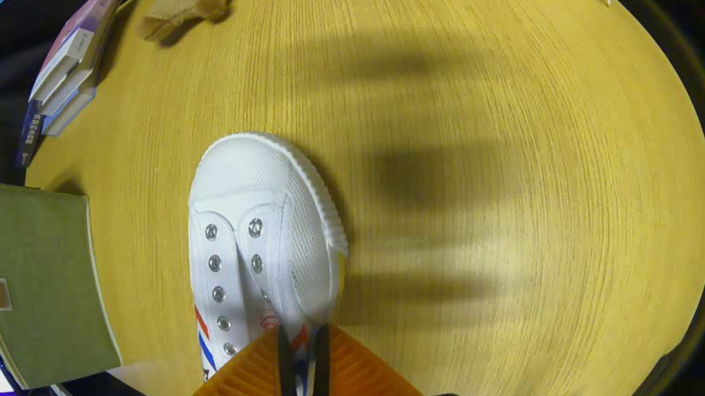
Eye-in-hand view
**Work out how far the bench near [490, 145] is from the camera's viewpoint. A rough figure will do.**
17 centimetres.

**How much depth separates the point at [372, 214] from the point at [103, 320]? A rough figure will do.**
7 centimetres.

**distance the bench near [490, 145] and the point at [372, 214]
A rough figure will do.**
9 centimetres.

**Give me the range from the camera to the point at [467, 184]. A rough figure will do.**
17 centimetres.

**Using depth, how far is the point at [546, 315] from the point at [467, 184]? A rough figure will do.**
11 centimetres.

